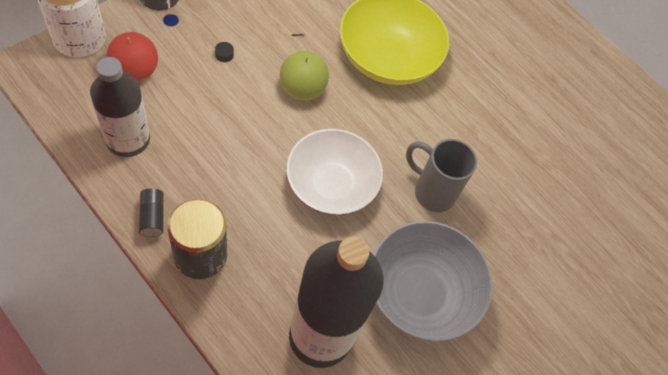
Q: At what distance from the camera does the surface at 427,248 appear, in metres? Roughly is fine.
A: 1.03 m
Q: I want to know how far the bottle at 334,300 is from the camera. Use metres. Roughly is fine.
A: 0.73 m
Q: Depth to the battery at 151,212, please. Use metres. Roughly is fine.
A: 0.98 m
